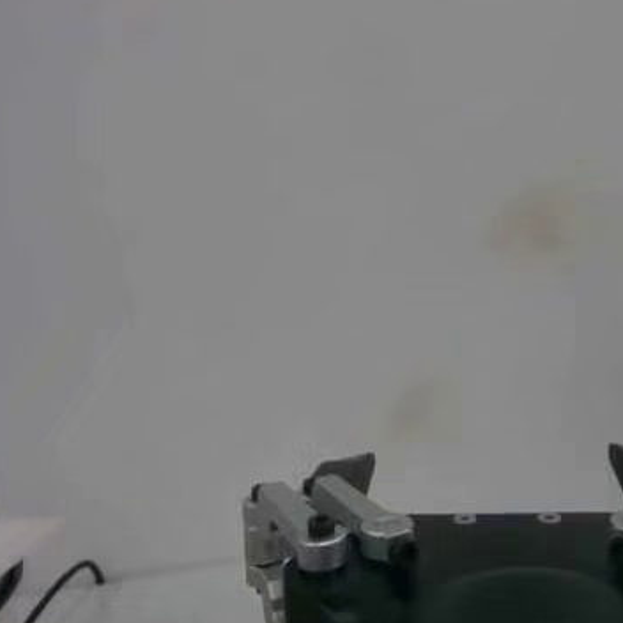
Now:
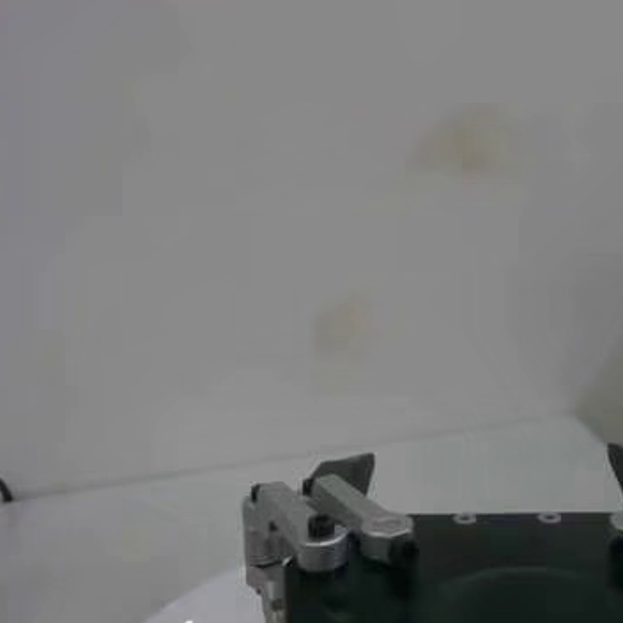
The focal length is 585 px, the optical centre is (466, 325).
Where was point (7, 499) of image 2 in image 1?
[100, 582]
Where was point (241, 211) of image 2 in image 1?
[322, 298]
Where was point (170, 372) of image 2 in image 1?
[253, 456]
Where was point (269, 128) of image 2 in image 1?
[349, 217]
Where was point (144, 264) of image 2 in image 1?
[230, 352]
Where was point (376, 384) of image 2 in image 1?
[453, 466]
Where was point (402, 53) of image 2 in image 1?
[477, 139]
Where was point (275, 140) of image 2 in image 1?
[354, 229]
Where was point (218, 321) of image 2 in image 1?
[299, 405]
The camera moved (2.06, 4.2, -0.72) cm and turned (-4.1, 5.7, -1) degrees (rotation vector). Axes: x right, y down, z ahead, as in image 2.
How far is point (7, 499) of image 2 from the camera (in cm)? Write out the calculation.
Same point in image 1: (100, 582)
Lens distortion: too large to triangulate
Depth by eye ≈ 59.9 cm
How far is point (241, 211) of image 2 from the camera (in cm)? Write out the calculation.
Same point in image 1: (322, 298)
Lens distortion: small
Corrected for the turn = (322, 298) rotated by (4.1, -5.7, 1) degrees = (258, 251)
Shift in y = 251 - 211 = 40 px
Pixels from centre = 251 - 325 = -74 px
Depth = (focal length · move down - pixels from centre · move ahead) / shift = (585 · 4.2 - (-74) · (-0.72)) / 40 = (2457 - 53.28) / 40 = 2403.72 / 40 = 60.1 cm
